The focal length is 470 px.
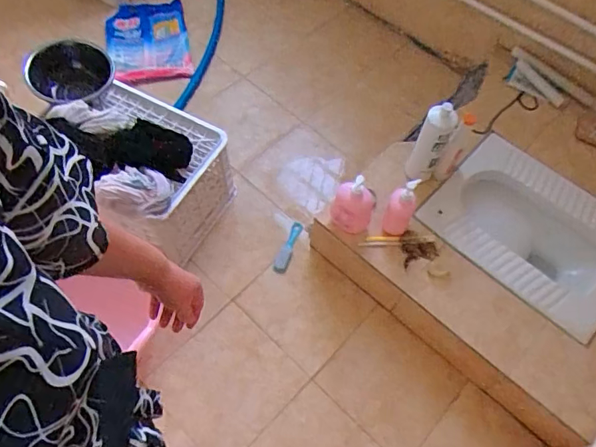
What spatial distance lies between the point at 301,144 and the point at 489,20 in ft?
2.582

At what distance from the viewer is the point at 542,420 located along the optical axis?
3.599ft

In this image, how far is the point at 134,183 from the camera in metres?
1.128

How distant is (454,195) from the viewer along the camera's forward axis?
130.3cm

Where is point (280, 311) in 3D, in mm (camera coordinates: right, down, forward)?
(-49, 248, 1331)

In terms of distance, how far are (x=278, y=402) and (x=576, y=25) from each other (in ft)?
4.675

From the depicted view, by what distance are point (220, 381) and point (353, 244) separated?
1.652ft

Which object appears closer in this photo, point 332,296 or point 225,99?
point 332,296

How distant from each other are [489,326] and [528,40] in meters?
1.029

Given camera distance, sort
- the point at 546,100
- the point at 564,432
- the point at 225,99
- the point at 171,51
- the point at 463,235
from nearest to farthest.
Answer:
the point at 564,432 < the point at 463,235 < the point at 546,100 < the point at 225,99 < the point at 171,51

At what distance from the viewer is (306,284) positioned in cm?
136.5

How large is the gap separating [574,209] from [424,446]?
2.511 feet

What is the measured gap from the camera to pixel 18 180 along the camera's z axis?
26.9cm

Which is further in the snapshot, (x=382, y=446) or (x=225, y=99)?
(x=225, y=99)

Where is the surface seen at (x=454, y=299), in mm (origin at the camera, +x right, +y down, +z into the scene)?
(394, 191, 1175)

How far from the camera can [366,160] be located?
4.897 feet

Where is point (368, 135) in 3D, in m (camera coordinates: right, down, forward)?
(0.242, -0.303, 1.619)

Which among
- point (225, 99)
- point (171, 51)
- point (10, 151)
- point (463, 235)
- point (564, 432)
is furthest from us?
point (171, 51)

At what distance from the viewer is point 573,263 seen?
1.330m

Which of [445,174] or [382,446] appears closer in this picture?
[382,446]

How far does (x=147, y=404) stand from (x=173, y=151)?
834 mm

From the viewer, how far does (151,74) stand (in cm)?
181.2

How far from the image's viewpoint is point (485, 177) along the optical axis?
1393mm
